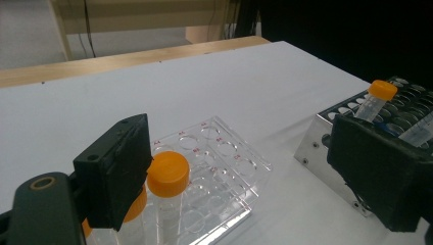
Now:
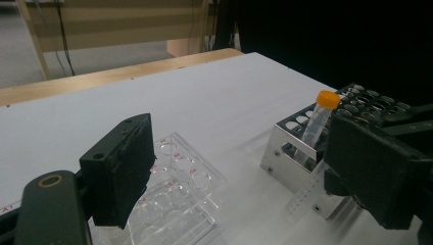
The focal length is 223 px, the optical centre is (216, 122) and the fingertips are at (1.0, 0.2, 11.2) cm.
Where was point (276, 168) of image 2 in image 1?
[312, 161]
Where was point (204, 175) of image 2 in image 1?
[249, 161]
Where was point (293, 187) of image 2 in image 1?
[330, 181]
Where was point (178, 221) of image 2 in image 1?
[220, 206]
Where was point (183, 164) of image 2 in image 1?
[226, 149]
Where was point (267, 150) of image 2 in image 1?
[303, 141]
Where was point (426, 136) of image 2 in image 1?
out of view
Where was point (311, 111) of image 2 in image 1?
[355, 103]
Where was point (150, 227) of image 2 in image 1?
[190, 211]
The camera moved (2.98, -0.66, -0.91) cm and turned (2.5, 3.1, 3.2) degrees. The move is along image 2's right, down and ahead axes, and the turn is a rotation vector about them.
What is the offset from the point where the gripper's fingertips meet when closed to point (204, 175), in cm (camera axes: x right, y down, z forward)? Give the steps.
Same point in image 1: (249, 161)
Lens distortion: small
Corrected for the turn = (249, 161) rotated by (-2.5, -3.1, -3.2) degrees = (239, 169)
Shift in x = 239 - 204 = 35 px
Pixels from centre = 239 - 216 = 23 px
Depth = (focal length * move right - pixels from centre * move ahead) / shift = (223 * 2.98 - 23 * (-0.91)) / 35 = (664.54 - (-20.93)) / 35 = 685.47 / 35 = 19.6 cm
Right of the camera = (x - centre x) * depth / focal length = (204 - 216) * 19.6 / 223 = -1.1 cm
Down from the camera = (y - centre y) * depth / focal length = (175 - 122) * 19.6 / 223 = 4.7 cm
Offset = (right, down, depth) - fingertips = (-1.1, 4.7, 19.6) - (1.0, 0.2, 11.2) = (-2.1, 4.5, 8.4) cm
Would closing now pinch that exact spot? no
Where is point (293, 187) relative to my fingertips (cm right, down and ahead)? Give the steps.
Same point in image 1: (330, 181)
Lens distortion: small
Corrected for the turn = (330, 181) rotated by (-2.5, -3.1, -3.2) degrees = (320, 184)
Shift in x = 320 - 293 = 27 px
Pixels from centre = 320 - 216 = 104 px
Depth = (focal length * move right - pixels from centre * move ahead) / shift = (223 * 2.98 - 104 * (-0.91)) / 27 = (664.54 - (-94.64)) / 27 = 759.18 / 27 = 28.1 cm
Right of the camera = (x - centre x) * depth / focal length = (293 - 216) * 28.1 / 223 = 9.7 cm
Down from the camera = (y - centre y) * depth / focal length = (187 - 122) * 28.1 / 223 = 8.2 cm
Offset = (right, down, depth) - fingertips = (9.7, 8.2, 28.1) - (1.0, 0.2, 11.2) = (8.7, 8.0, 16.9) cm
Would closing now pinch that exact spot? no
